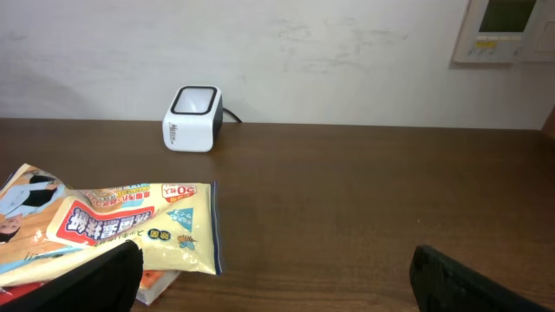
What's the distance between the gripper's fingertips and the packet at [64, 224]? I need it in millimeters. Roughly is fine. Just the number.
247
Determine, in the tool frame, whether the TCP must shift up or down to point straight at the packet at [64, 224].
down
